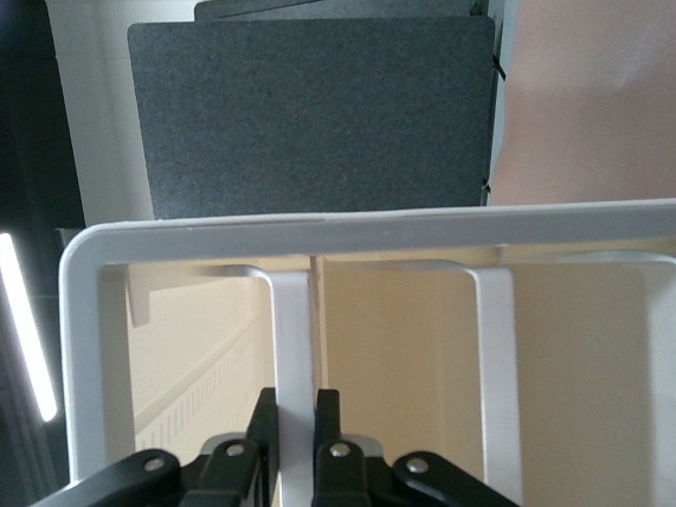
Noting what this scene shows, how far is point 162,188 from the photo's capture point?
2453 mm

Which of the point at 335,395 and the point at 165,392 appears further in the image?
the point at 165,392

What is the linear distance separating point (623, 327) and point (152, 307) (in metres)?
0.18

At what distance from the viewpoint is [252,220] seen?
137mm

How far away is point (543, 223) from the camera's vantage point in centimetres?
13.8

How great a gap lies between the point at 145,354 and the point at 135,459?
0.07 m

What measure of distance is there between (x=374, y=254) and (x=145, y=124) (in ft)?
8.14

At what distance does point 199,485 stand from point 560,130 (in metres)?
0.42

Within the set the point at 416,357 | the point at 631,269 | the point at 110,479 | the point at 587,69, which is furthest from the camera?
the point at 587,69

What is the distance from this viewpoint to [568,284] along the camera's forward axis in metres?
0.18

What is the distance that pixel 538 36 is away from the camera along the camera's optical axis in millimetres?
459

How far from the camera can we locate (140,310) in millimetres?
165

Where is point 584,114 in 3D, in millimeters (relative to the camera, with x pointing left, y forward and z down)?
(-202, 379, -114)

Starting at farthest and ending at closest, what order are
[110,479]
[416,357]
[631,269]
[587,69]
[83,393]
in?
[587,69] → [416,357] → [631,269] → [83,393] → [110,479]

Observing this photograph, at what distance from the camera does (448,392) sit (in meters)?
0.20

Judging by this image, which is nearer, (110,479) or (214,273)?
(110,479)

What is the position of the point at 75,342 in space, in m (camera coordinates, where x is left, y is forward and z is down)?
(0.080, 0.137, 0.027)

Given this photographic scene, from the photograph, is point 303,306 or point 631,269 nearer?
point 303,306

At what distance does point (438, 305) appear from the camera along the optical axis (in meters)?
0.19

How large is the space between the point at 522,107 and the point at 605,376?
15.10 inches

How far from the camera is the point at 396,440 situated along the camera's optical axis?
0.21 meters

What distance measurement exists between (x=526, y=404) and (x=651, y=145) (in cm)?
21.9

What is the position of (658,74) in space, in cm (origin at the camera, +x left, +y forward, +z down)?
(-20.3, 29.4, -11.4)
